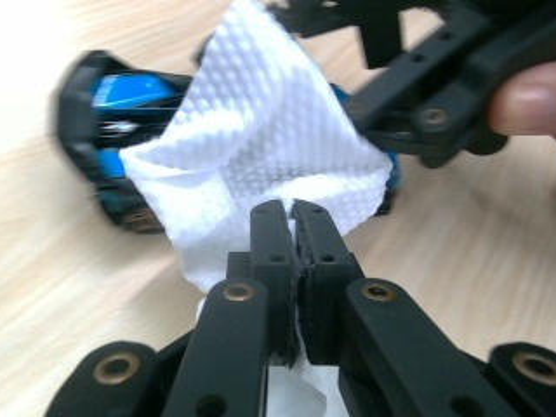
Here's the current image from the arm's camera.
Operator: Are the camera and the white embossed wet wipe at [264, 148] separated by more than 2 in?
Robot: Yes.
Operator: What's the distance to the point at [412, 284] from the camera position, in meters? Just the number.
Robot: 0.170
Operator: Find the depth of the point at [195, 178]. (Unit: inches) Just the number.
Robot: 3.8
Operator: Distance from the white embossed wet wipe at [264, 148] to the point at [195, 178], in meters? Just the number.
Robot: 0.020
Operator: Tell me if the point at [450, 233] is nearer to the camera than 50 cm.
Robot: Yes.
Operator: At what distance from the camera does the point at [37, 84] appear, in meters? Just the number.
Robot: 0.165
